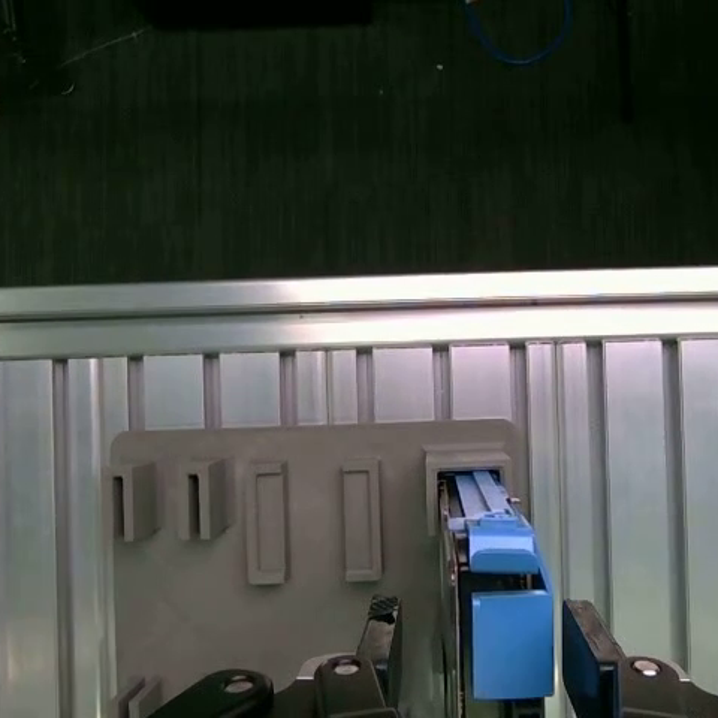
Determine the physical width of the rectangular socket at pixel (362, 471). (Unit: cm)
2 centimeters

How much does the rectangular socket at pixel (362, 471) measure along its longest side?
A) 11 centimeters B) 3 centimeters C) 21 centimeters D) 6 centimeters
D)

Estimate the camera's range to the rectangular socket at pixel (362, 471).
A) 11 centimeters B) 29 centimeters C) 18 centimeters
B)

